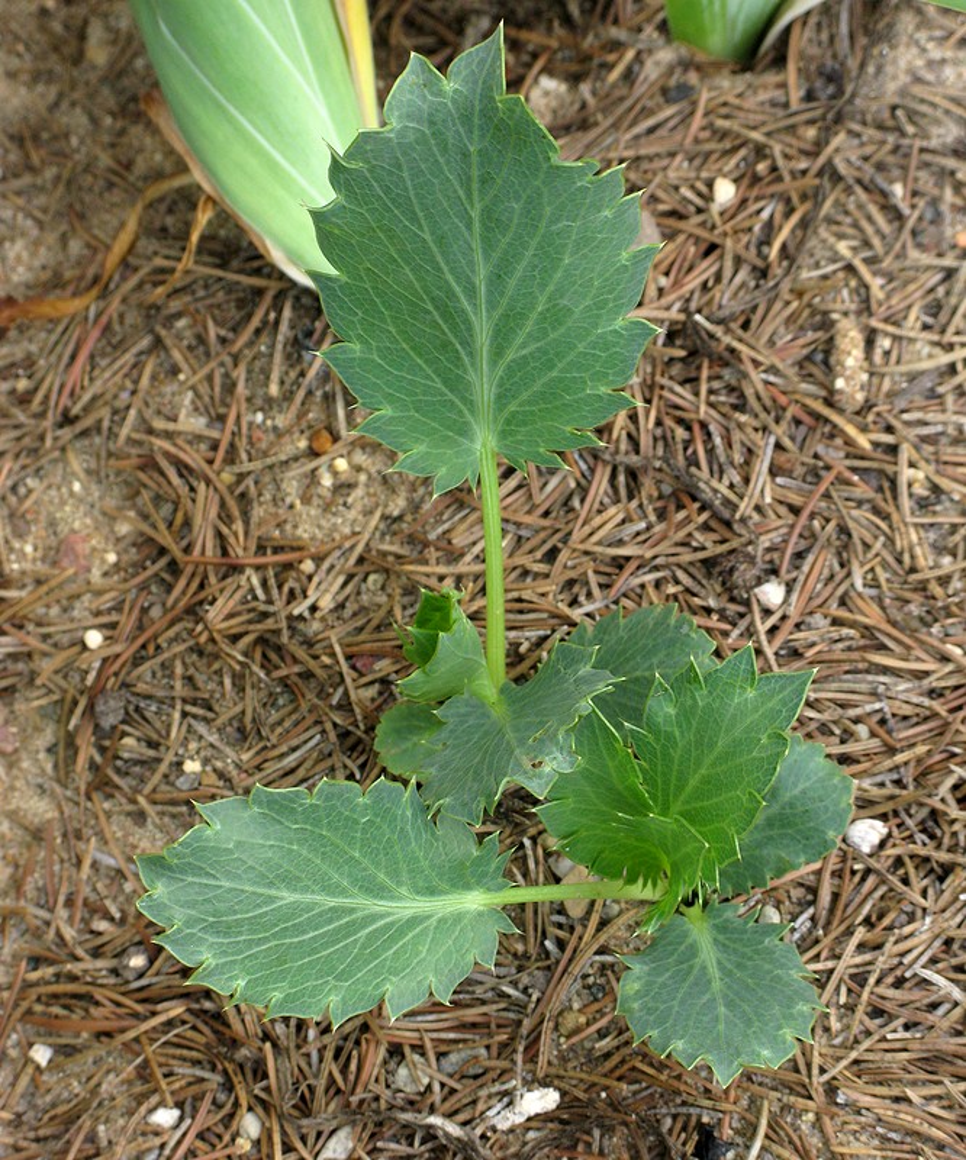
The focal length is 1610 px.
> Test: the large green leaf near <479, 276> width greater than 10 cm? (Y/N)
N
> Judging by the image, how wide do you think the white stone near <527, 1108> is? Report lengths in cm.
0.5 cm
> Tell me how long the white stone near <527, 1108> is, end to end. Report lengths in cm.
1.4 cm
